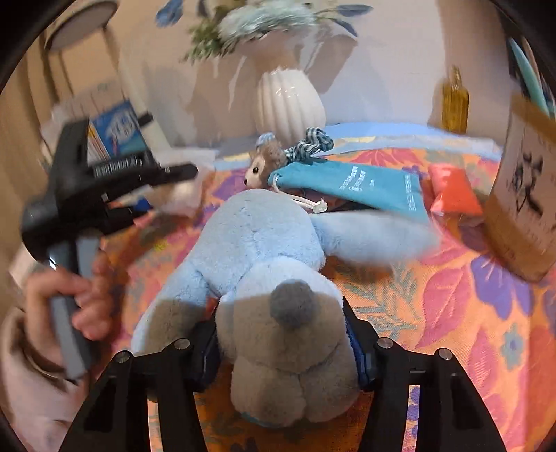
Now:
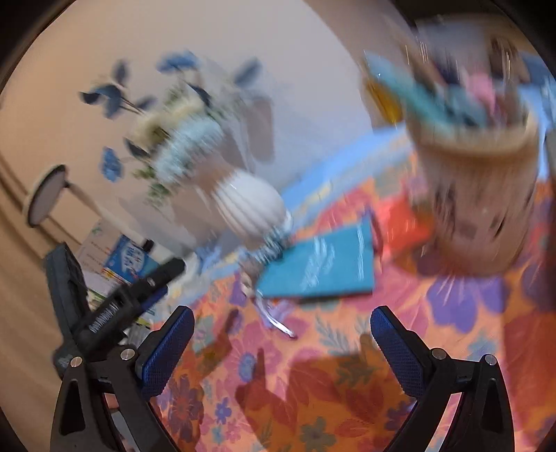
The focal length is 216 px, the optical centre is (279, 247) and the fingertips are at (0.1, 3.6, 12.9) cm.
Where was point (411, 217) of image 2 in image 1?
[468, 191]
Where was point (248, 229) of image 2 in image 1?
[281, 127]
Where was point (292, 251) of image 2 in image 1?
[324, 163]
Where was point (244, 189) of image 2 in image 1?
[299, 87]
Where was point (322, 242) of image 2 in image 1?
[361, 170]
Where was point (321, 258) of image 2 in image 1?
[359, 180]
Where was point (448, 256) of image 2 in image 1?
[493, 242]
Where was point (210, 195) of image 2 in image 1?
[260, 74]
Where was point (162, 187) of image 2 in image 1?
[216, 43]
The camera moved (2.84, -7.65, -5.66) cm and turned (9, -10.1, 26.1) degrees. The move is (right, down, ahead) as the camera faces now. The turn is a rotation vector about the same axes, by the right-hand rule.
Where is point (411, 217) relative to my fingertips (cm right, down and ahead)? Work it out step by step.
In image 1: (468, 191)
Lens distortion: too large to triangulate
Depth ≈ 16.4 cm
Right of the camera ≈ 11.8 cm
Down from the camera ≈ -2.7 cm
Offset = (right, down, depth) − fingertips = (11.8, -2.7, 16.4) − (0.1, 3.6, 12.9) = (11.7, -6.3, 3.5) cm
Between the fingers? no
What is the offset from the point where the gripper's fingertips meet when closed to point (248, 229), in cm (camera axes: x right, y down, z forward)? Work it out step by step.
In image 1: (281, 127)
Lens distortion: too large to triangulate
Depth ≈ 30.4 cm
Right of the camera = (x − centre x) × depth / focal length = (248 − 279) × 30.4 / 216 = -4.4 cm
Down from the camera = (y − centre y) × depth / focal length = (229 − 247) × 30.4 / 216 = -2.5 cm
Offset = (right, down, depth) − fingertips = (-4.4, -2.5, 30.4) − (0.1, 3.6, 12.9) = (-4.5, -6.1, 17.5) cm
Between the fingers? no
